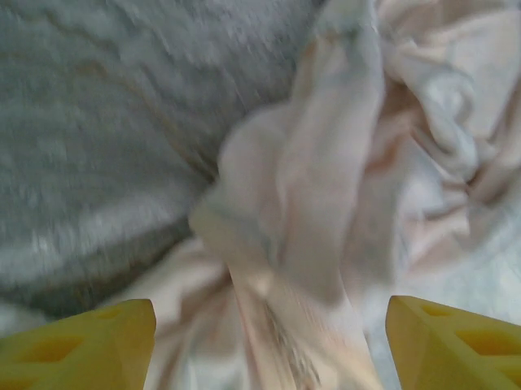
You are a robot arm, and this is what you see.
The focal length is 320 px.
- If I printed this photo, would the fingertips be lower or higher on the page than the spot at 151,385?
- higher
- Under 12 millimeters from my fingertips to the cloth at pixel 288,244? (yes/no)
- no
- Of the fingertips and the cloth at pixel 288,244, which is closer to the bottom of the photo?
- the fingertips
